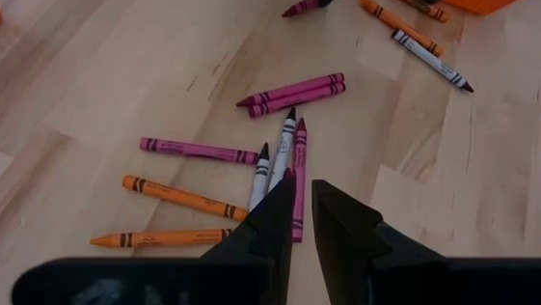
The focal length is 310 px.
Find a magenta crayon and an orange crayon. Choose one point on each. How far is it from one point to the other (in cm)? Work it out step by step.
Magenta crayon: pixel (154, 145), depth ≈ 21.1 cm
Orange crayon: pixel (370, 6), depth ≈ 28.9 cm
Difference across the image ≈ 21.3 cm
Depth difference = 28.9 - 21.1 = 7.8 cm
Distance = √(difference across the image² + depth difference²) = √(21.3² + 7.8²) = 22.7 cm
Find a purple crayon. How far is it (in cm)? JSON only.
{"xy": [259, 110], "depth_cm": 23.3}
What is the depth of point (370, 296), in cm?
5.9
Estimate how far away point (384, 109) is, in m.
0.27
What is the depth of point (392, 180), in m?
0.25
